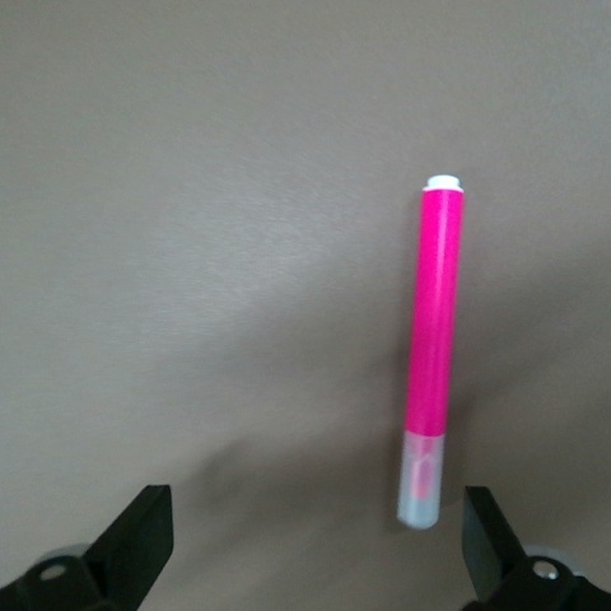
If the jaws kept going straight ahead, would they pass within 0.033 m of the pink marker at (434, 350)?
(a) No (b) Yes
(a) No
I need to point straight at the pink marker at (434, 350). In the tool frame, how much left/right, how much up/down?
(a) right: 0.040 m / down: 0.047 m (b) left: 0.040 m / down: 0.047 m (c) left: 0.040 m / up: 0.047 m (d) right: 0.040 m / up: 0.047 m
(d) right: 0.040 m / up: 0.047 m
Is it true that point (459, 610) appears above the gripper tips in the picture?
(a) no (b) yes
(a) no
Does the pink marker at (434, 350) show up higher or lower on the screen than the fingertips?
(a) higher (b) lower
(a) higher
